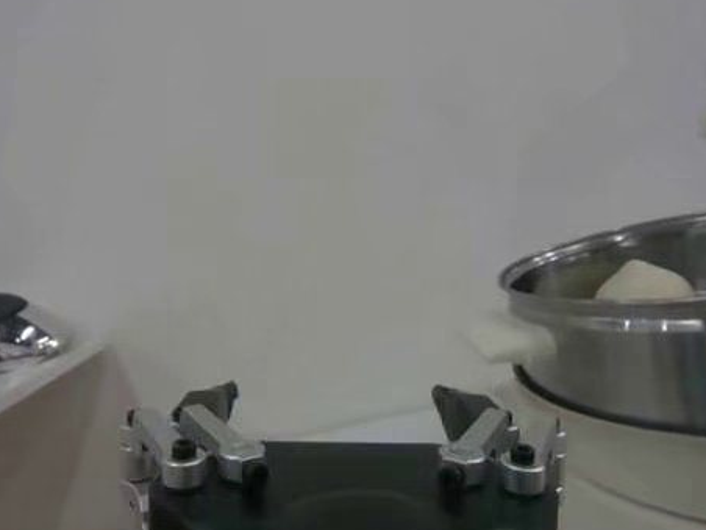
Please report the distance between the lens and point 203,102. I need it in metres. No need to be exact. 0.67 metres
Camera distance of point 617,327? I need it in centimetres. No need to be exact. 29 centimetres
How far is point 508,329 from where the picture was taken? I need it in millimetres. 362 millimetres
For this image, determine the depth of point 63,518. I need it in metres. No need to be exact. 0.76 metres
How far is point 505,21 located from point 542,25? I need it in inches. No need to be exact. 2 inches
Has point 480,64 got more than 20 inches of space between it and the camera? yes
